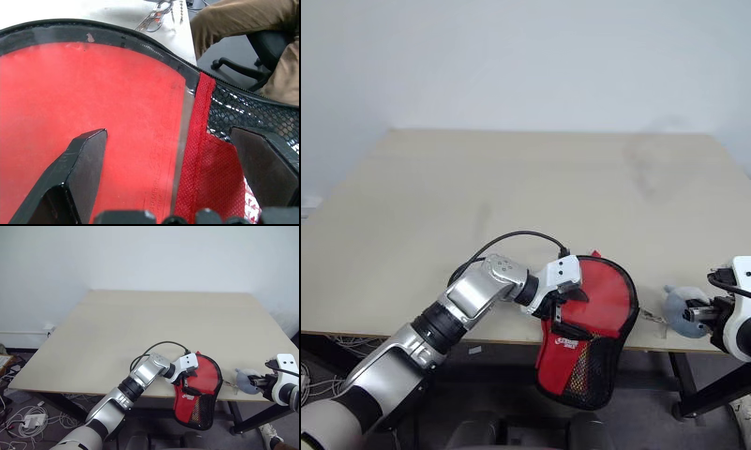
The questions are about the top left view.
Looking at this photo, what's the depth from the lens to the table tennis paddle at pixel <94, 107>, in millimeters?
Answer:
120 millimeters
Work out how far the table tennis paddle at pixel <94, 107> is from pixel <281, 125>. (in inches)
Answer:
4.9 inches
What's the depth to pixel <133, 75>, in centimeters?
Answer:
13.8 centimeters
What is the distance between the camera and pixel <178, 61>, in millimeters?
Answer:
159 millimeters
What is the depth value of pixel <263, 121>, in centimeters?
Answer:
12.2 centimeters
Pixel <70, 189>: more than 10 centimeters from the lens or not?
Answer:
No
